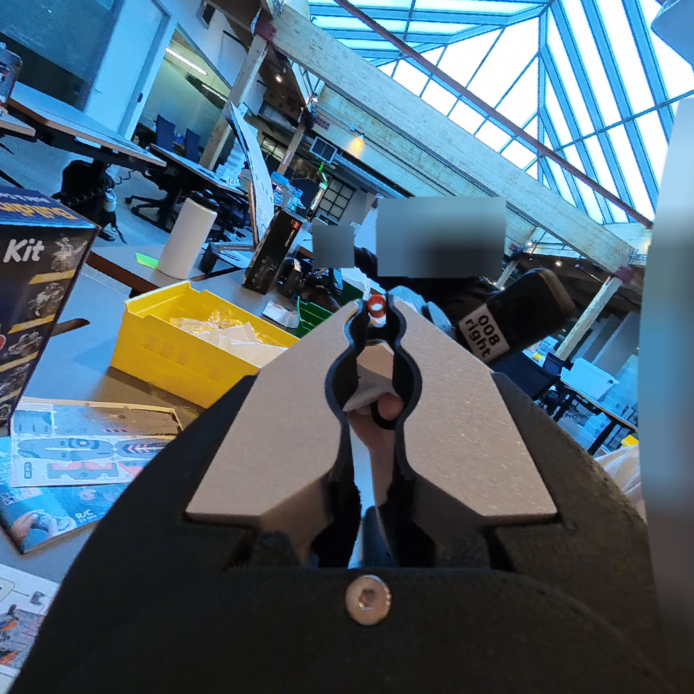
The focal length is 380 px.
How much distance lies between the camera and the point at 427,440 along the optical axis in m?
0.077

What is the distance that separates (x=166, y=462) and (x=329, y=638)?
0.151ft

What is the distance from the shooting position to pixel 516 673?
0.142 ft

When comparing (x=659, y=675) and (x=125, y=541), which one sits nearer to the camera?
(x=659, y=675)

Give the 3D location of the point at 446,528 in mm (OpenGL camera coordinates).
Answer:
(18, -32, -68)

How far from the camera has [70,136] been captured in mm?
2181

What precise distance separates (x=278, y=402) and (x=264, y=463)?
0.67 inches

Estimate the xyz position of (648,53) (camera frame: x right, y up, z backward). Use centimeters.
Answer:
(380.7, 371.5, -432.4)

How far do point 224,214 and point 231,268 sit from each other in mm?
3773

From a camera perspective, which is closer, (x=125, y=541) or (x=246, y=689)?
(x=246, y=689)

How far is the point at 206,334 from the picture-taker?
667mm

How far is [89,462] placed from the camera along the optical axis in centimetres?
41.2

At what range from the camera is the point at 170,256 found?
937 mm

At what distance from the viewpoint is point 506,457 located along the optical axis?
0.072 metres

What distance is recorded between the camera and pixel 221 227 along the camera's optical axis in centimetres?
492.8

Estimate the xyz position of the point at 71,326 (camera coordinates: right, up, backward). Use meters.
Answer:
(-0.411, 0.034, -0.611)

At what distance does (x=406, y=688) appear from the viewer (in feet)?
0.143

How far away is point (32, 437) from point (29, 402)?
0.187 feet

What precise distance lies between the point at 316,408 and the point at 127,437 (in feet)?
1.515
